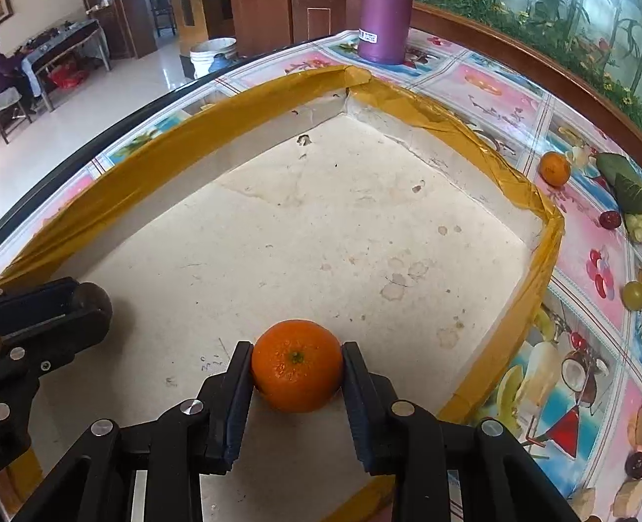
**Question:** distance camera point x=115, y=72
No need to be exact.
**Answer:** 2243 millimetres

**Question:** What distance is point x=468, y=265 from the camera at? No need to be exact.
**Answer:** 158 millimetres

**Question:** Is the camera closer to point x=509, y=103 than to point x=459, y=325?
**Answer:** No

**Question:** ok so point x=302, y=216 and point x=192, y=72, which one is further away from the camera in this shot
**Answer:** Point x=192, y=72

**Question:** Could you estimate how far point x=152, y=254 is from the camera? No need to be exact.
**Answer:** 154 millimetres

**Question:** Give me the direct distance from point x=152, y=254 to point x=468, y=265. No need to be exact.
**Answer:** 179 millimetres

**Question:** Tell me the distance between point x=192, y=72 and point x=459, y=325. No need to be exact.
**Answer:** 2434 millimetres

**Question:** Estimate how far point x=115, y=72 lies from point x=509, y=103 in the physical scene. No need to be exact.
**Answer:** 3605 millimetres

